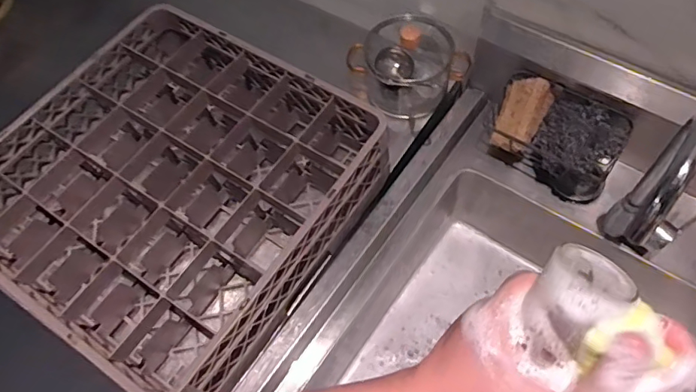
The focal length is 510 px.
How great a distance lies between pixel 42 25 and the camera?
1.211m

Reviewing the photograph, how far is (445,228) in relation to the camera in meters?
1.021

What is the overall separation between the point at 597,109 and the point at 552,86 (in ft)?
0.256

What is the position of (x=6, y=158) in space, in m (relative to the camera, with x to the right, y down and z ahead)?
(-0.545, -0.060, 0.840)

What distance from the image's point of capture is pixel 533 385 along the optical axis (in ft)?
1.179

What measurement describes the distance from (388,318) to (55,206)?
61.0cm

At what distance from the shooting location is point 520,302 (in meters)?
0.381

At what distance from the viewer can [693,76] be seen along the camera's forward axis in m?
0.694

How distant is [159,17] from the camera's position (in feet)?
3.001

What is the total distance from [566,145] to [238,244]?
519 millimetres

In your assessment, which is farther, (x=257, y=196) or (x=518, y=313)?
(x=257, y=196)

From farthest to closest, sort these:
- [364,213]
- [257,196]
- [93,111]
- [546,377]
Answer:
[93,111] > [364,213] > [257,196] > [546,377]

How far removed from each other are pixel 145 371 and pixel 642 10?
878 millimetres

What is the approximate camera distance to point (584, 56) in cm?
77.5

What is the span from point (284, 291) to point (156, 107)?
436mm

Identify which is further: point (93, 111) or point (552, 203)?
point (93, 111)

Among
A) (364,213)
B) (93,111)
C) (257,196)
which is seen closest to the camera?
(257,196)

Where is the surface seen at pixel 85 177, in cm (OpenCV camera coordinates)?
(-45.0, -3.2, 89.6)

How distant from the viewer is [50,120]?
0.871 meters

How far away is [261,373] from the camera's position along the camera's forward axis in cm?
71.7

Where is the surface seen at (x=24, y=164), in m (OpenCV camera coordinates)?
(-0.539, -0.052, 0.875)

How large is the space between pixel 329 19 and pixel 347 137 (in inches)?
17.52

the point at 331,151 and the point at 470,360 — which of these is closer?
the point at 470,360
